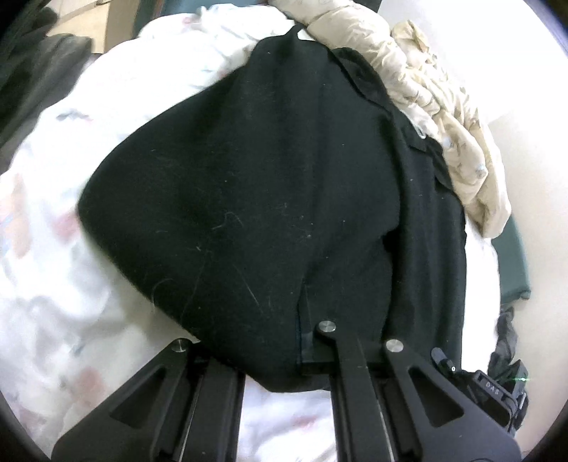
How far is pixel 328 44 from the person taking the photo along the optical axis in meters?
0.419

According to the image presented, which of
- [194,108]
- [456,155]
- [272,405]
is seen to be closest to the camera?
[272,405]

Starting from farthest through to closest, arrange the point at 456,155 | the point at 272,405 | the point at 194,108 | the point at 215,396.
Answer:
1. the point at 456,155
2. the point at 194,108
3. the point at 272,405
4. the point at 215,396

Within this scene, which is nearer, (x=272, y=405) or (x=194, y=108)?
(x=272, y=405)

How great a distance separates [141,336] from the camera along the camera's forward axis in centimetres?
8.2

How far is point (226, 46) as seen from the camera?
7.79 inches

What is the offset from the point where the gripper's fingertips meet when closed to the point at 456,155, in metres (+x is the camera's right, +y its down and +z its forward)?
(0.542, -0.264, 0.371)

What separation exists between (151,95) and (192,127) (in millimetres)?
59

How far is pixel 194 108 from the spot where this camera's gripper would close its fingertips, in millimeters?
137

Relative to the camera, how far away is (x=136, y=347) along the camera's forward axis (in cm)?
7.8

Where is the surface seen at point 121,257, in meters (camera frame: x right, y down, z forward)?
(-0.074, 0.013, 0.078)

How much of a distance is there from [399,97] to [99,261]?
27.60 inches

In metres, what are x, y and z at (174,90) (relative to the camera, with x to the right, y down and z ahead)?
(-0.095, -0.118, 0.142)

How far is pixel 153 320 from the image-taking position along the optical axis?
8.8cm

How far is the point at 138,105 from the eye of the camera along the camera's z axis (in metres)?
0.116

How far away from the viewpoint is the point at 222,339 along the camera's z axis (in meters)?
0.069

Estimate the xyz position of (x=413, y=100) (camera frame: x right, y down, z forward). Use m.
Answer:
(0.381, -0.380, 0.482)

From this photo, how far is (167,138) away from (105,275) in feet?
0.291

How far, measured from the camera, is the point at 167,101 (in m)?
0.135

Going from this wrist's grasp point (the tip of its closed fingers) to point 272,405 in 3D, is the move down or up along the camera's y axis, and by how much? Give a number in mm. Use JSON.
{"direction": "down", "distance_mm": 72}

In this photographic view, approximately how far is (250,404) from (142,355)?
0.065 metres

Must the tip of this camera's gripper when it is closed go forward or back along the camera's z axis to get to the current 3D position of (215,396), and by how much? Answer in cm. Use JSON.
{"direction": "back", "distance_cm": 8.2}

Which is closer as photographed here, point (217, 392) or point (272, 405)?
point (217, 392)

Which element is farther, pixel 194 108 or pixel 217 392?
pixel 194 108

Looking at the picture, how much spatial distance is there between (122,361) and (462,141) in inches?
32.21

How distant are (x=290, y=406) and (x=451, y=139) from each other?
29.82 inches

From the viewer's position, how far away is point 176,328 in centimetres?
9.3
